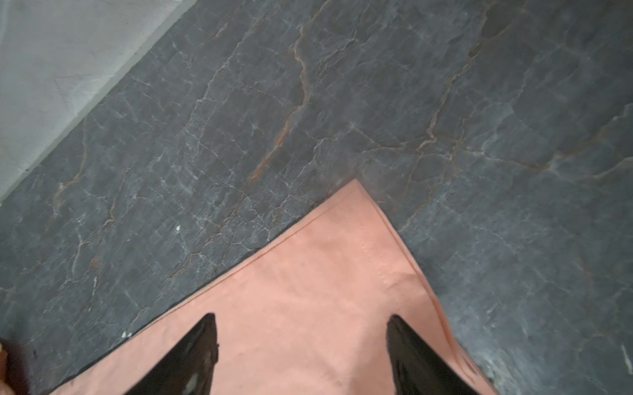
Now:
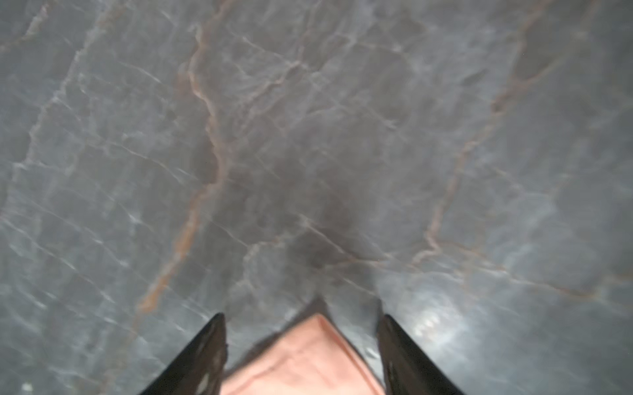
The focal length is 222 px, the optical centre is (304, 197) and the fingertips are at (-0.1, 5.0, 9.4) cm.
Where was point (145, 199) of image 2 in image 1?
[261, 115]
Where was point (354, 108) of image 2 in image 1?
[384, 60]
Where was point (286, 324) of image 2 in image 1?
[336, 188]
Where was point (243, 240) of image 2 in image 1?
[314, 137]
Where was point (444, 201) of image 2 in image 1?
[439, 110]
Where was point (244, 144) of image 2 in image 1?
[320, 83]
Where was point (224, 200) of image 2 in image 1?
[305, 114]
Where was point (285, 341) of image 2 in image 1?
[334, 197]
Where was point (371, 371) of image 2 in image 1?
[388, 219]
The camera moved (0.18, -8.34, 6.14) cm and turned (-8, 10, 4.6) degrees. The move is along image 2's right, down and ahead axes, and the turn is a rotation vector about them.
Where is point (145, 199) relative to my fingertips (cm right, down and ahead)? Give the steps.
In image 1: (261, 115)
Lens distortion: small
With the camera's turn undone = (261, 115) rotated by (8, -10, -4.6) degrees = (206, 78)
Parallax in y = 78 - 199 = -121 px
Pixels from centre = 78 - 197 = -119 px
Depth = (focal length × move down - pixels from centre × move ahead) / parallax = (222 × (-8.34) - (-119) × 6.14) / (-121) = (-1851.48 - (-730.66)) / (-121) = -1120.82 / (-121) = 9.3 cm
Right of the camera = (x - centre x) × depth / focal length = (145 - 304) × 9.3 / 222 = -6.7 cm
Down from the camera = (y - centre y) × depth / focal length = (199 - 197) × 9.3 / 222 = 0.1 cm
Offset = (right, down, depth) - fingertips = (-6.7, 0.1, 9.3) - (-0.1, 5.0, 9.4) = (-6.6, -4.9, -0.1) cm
Between the fingers? no
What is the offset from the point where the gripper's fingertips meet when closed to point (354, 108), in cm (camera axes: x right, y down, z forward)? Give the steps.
In image 1: (384, 60)
Lens distortion: small, but non-square pixels can throw off triangulation
Depth ≈ 8.9 cm
Right of the camera ≈ 2.1 cm
Down from the camera ≈ -3.4 cm
Offset = (right, down, depth) - fingertips = (2.1, -3.4, 8.9) - (-0.1, 5.0, 9.4) = (2.2, -8.4, -0.5) cm
Between the fingers? no
